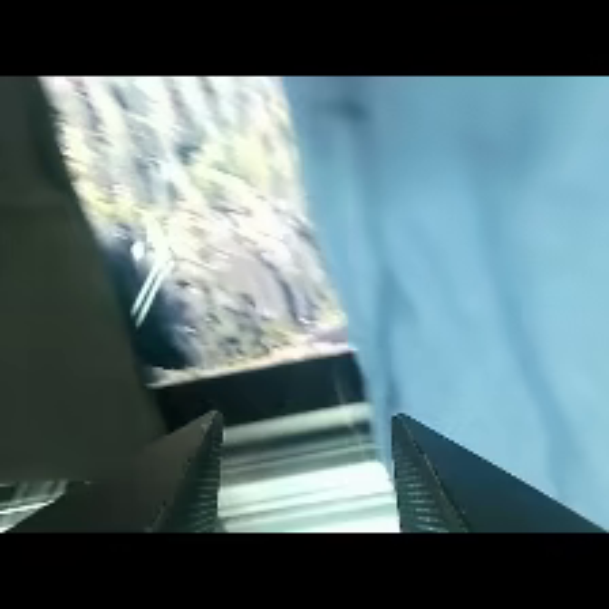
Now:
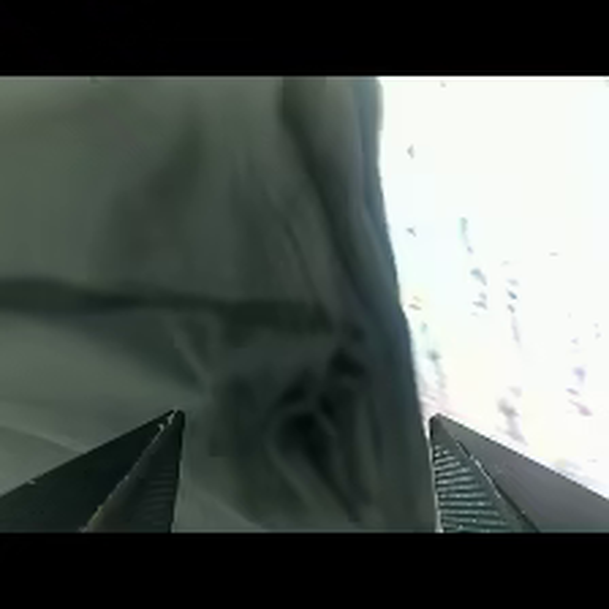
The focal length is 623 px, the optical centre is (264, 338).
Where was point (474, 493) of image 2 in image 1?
on the gripper
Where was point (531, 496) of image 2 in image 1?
on the gripper
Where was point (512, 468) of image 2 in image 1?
on the gripper
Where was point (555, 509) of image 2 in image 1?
on the gripper
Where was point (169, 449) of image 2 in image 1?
on the gripper
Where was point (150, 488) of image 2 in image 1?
on the gripper
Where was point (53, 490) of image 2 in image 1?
on the gripper
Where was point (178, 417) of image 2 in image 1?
on the gripper
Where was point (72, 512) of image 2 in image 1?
on the gripper
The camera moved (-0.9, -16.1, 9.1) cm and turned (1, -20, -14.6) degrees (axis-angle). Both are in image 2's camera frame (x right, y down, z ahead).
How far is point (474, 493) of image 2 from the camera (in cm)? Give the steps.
Same point in image 1: it moves with the camera, so can't triangulate
Depth by eye ≈ 14.0 cm
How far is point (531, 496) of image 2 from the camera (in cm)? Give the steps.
Same point in image 1: it moves with the camera, so can't triangulate
Depth by eye ≈ 11.6 cm
